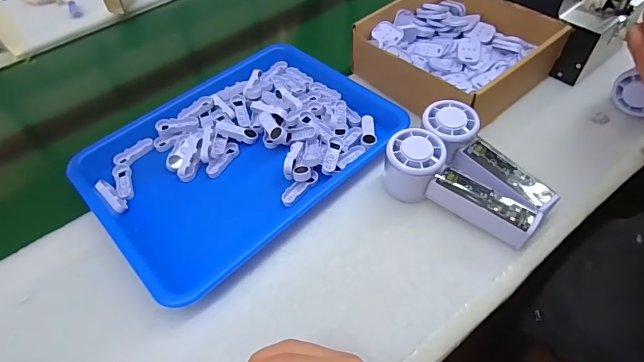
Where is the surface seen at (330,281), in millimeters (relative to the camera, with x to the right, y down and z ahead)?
(8, 95, 370)

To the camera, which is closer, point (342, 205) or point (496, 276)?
point (496, 276)

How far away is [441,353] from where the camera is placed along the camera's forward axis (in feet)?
1.067

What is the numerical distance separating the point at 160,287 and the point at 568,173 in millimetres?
435

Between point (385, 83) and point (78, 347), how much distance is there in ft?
1.462

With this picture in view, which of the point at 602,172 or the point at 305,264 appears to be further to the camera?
the point at 602,172

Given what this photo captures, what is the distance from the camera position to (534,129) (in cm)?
48.0

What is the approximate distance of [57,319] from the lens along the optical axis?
0.359 m

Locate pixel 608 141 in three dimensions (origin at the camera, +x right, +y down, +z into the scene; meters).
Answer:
(0.330, -0.046, 0.459)

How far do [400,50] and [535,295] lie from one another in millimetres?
343

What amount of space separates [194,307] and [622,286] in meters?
0.458

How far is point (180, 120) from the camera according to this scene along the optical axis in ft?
1.617

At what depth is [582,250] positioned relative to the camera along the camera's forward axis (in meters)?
0.473

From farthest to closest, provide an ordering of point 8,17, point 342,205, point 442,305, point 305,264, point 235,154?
point 8,17, point 235,154, point 342,205, point 305,264, point 442,305

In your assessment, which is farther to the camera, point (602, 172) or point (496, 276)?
point (602, 172)

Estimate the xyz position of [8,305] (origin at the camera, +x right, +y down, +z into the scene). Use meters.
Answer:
(-0.310, 0.123, 0.382)

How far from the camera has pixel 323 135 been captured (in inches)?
18.23

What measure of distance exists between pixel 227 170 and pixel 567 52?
448 millimetres

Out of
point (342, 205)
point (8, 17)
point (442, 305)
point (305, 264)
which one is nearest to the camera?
point (442, 305)

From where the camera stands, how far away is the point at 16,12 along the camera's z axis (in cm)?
74.1

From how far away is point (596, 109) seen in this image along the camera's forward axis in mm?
494

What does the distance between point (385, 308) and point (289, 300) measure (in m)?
0.087

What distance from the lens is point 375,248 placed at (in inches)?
15.31
